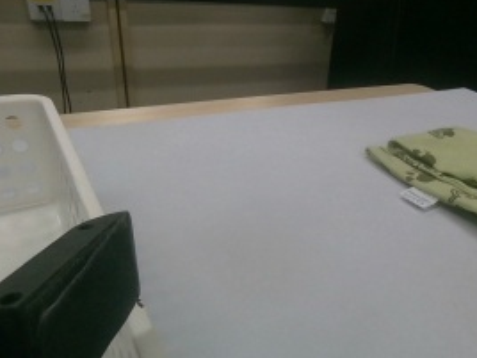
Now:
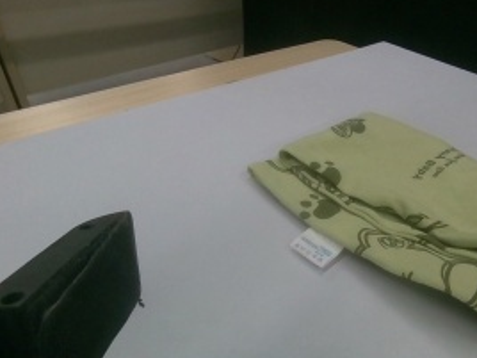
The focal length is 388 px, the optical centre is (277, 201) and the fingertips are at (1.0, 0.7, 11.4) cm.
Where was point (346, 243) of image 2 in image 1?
[441, 195]
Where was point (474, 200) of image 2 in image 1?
out of view
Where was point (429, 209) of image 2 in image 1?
out of view
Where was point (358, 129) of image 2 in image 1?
[449, 134]
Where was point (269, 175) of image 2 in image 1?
[381, 154]
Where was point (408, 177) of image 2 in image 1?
out of view
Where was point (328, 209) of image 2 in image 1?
[426, 178]
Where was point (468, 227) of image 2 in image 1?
out of view
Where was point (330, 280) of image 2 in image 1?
[429, 217]
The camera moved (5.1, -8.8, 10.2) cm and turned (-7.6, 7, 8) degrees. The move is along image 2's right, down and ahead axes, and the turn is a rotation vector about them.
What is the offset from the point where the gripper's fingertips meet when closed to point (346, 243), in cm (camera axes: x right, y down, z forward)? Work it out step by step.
Match in image 1: (441, 195)
Lens distortion: small
With the camera's turn undone = (441, 195) rotated by (7.6, -7, -8) degrees = (384, 126)
Parallax in y = 126 - 243 = -117 px
Pixels from centre = 126 - 201 = -75 px
Depth = (focal length * move down - pixels from centre * move ahead) / parallax = (388 * (-8.8) - (-75) * 10.2) / (-117) = (-3414.4 - (-765)) / (-117) = -2649.4 / (-117) = 22.6 cm
Right of the camera = (x - centre x) * depth / focal length = (346 - 277) * 22.6 / 388 = 4.0 cm
Down from the camera = (y - centre y) * depth / focal length = (243 - 201) * 22.6 / 388 = 2.4 cm
From the fingertips = (right, down, depth) - fingertips = (4.0, 2.4, 22.6) - (1.0, 0.7, 11.4) = (3.0, 1.7, 11.2) cm
Would the fingertips close on that exact spot? no
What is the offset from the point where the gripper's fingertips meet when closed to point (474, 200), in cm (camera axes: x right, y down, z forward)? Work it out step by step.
Match in image 1: out of view, so can't triangulate
Depth ≈ 24.0 cm
Right of the camera = (x - centre x) * depth / focal length = (474 - 277) * 24.0 / 388 = 12.2 cm
Down from the camera = (y - centre y) * depth / focal length = (200 - 201) * 24.0 / 388 = -0.1 cm
From the fingertips = (right, down, depth) - fingertips = (12.2, -0.1, 24.0) - (1.0, 0.7, 11.4) = (11.2, -0.8, 12.6) cm
Would the fingertips close on that exact spot? no
